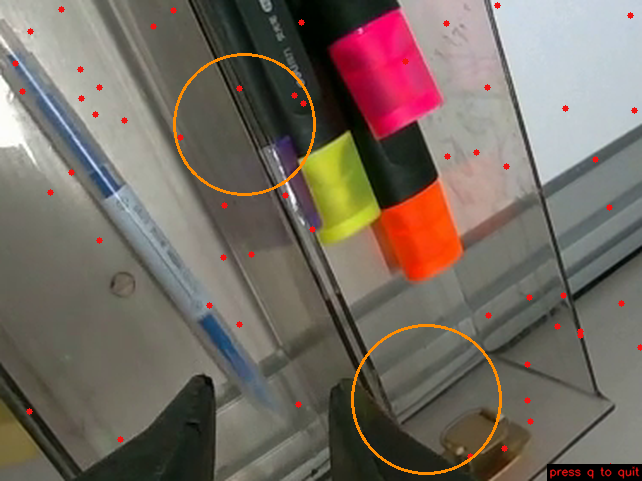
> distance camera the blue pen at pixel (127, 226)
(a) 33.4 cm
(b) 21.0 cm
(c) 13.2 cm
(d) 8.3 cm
b
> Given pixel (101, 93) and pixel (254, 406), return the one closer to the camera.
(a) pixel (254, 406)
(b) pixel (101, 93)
b
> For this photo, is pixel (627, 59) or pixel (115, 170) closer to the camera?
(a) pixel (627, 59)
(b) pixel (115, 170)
b
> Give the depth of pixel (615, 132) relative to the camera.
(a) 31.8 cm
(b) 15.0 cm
a
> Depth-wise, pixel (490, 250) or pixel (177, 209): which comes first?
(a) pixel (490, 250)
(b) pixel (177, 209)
b
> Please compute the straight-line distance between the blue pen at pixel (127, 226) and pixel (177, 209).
1.7 cm
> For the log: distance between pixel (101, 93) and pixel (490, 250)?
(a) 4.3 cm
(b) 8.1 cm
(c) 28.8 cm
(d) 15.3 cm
d
